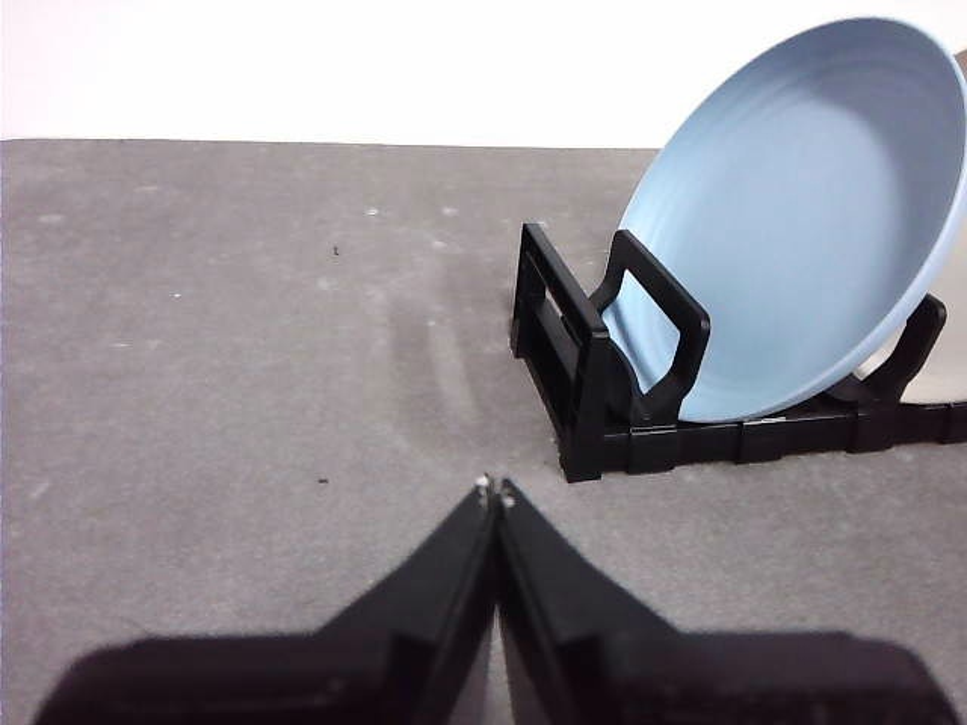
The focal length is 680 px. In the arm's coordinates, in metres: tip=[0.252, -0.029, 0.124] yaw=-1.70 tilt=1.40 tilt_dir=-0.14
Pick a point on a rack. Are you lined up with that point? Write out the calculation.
Rack: pixel (605, 364)
Where the gripper would land if lowered vertically: below the image
Error right in the image ≈ 0.049 m
Error up in the image ≈ 0.143 m
Image right, in the arm's axes = (cos(yaw), sin(yaw)) = (cos(-1.70), sin(-1.70)) = (-0.129, -0.992)
Image up, in the arm's axes = (-sin(yaw), cos(yaw)) = (0.992, -0.129)
Move = error right * image right + error up * image up = 0.049 * (-0.129, -0.992) + 0.143 * (0.992, -0.129) = (0.136, -0.067) m
Target = tip + move = (0.252, -0.029) + (0.136, -0.067) = (0.388, -0.096) m
Length of the move = sqrt(0.136^2 + (-0.067)^2) = 0.152 m
Lined up (within 0.02 m)? 0.152 >= 0.02, so no
